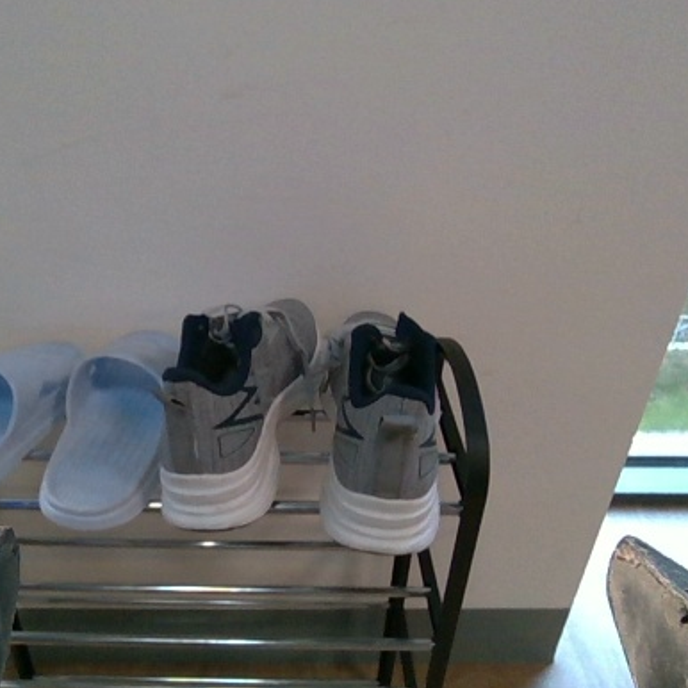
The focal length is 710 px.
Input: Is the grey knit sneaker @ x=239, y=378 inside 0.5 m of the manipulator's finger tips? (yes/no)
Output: Yes.
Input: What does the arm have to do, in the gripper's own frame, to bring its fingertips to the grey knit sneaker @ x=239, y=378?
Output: Left: 0.019 m, then down: 0.142 m, then forward: 0.311 m.
